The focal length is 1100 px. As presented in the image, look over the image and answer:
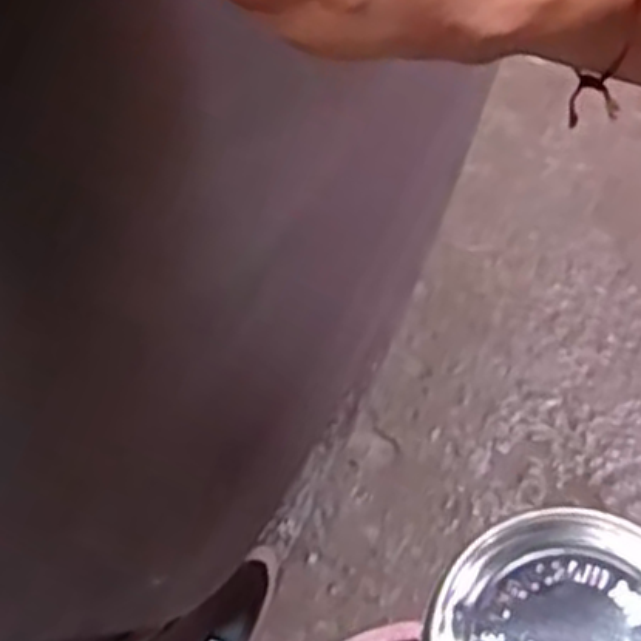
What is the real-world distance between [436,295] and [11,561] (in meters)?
1.20

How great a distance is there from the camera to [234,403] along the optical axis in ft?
1.61

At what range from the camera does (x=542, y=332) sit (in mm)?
1446

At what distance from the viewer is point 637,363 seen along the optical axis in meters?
1.41

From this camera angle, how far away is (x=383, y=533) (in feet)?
4.29

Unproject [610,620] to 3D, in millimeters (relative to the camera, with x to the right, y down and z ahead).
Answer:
(96, 99, 356)

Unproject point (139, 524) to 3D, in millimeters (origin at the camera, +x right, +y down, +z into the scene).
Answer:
(-70, 79, 432)

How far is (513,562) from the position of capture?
14.58 inches

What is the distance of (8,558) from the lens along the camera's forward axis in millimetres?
369

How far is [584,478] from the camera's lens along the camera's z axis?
1317mm

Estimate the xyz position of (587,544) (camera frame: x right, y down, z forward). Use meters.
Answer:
(0.091, 0.076, 0.369)

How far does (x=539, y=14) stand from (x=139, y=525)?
0.26 m

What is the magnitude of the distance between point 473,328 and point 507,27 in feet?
4.08

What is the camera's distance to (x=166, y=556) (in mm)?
461

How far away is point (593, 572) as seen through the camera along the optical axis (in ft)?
1.20
